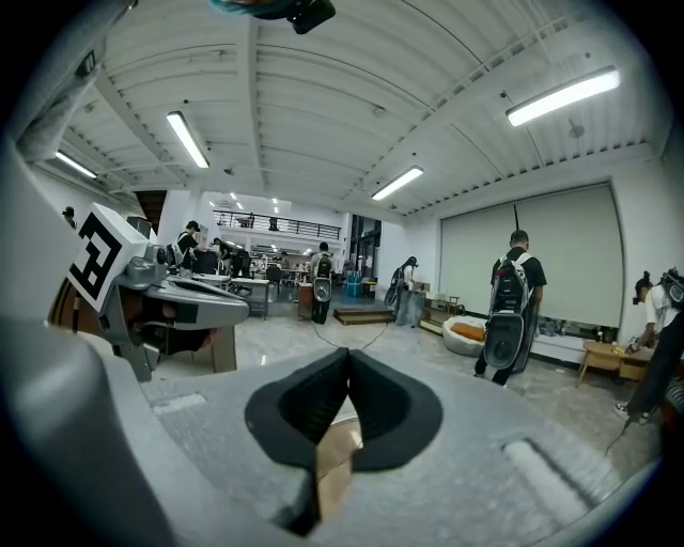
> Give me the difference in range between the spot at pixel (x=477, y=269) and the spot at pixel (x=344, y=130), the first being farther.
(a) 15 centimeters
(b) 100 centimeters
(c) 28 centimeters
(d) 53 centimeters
(b)
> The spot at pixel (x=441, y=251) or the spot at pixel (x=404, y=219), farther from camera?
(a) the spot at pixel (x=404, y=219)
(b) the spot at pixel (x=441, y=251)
(a)
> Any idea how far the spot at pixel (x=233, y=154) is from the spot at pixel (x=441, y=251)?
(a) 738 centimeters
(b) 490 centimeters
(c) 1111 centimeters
(b)
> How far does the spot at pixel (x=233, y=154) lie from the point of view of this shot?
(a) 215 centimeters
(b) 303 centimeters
(a)
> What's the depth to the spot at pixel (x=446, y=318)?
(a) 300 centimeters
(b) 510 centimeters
(a)
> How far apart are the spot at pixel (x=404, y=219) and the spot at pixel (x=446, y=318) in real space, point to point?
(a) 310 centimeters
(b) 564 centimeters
(a)
